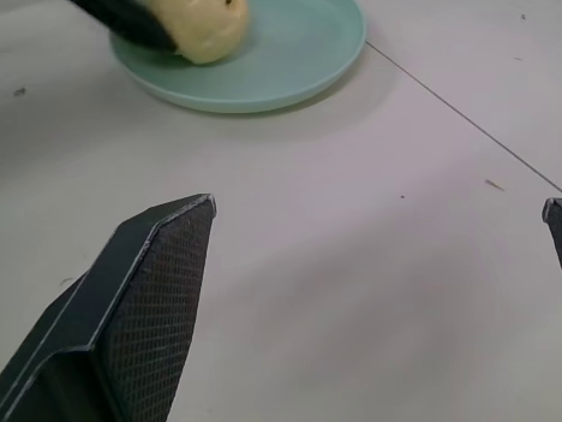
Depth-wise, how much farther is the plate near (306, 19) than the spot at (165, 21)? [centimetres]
7.6 cm

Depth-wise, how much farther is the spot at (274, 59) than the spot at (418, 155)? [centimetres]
5.5 cm

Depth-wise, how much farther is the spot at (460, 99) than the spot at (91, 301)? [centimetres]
28.1 cm

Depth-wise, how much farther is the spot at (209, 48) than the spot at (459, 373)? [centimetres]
11.9 cm

